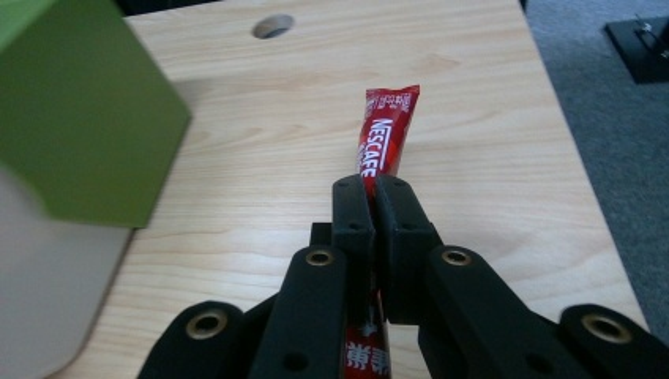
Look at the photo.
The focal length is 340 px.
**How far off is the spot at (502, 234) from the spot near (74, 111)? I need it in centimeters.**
25.8 cm

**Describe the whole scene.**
A black gripper is closed around a slim red Nescafe packet above a pale wood-grain table. A green and whitish object stands on the left, and there is a round hole near the far edge of the table. Grey-blue carpet and part of a black base are visible on the right.

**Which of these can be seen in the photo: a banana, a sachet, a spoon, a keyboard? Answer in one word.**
Sachet

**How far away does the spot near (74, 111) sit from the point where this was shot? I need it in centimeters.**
19.9 cm

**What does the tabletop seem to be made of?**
Light-coloured wood or wood laminate

